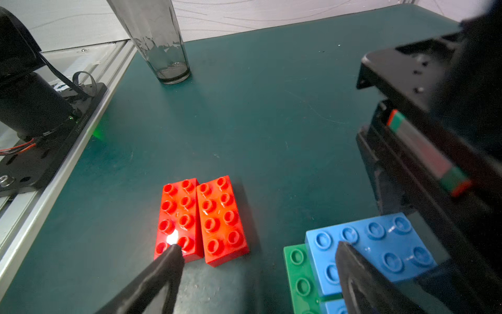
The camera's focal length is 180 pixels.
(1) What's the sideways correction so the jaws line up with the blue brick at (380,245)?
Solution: Right by 8 centimeters
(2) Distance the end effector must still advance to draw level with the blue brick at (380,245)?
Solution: Approx. 1 centimeter
